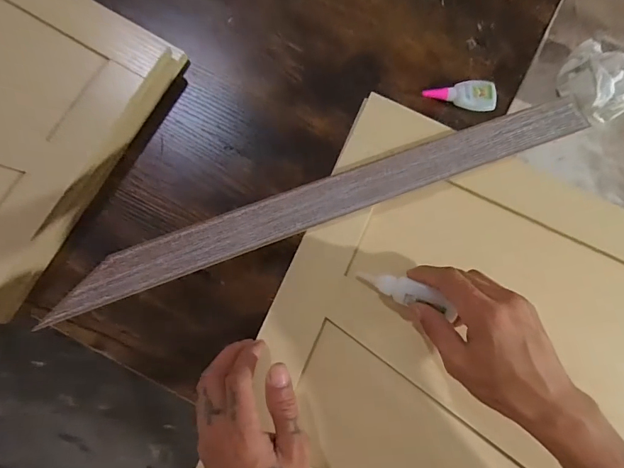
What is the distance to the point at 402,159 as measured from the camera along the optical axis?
379mm

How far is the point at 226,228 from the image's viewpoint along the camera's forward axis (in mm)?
365

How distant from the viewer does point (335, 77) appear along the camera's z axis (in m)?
0.528

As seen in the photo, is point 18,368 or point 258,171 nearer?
point 258,171

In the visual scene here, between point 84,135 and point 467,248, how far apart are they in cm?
43.5

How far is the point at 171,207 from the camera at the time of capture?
0.499m

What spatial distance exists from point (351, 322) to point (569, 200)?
0.240 meters

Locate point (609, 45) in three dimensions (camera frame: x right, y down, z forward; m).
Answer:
(0.424, -0.269, 0.562)

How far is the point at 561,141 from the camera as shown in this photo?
54.3 cm

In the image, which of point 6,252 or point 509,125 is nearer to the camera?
point 509,125

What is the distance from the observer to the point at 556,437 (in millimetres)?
266

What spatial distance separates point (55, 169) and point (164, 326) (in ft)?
0.703

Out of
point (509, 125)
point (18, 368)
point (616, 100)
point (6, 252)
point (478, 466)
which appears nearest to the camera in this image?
point (478, 466)

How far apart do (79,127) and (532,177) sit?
0.492 meters

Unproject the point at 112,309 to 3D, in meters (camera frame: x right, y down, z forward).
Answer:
(-0.228, 0.086, 0.466)

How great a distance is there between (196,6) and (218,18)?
0.108ft

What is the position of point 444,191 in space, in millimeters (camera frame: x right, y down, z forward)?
(127, -41, 380)

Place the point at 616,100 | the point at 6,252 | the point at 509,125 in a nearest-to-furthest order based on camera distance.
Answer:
the point at 509,125 → the point at 6,252 → the point at 616,100

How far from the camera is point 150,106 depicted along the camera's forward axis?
1.646ft

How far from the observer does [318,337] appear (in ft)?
1.185

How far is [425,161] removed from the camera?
1.244 feet

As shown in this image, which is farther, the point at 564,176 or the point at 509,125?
the point at 564,176
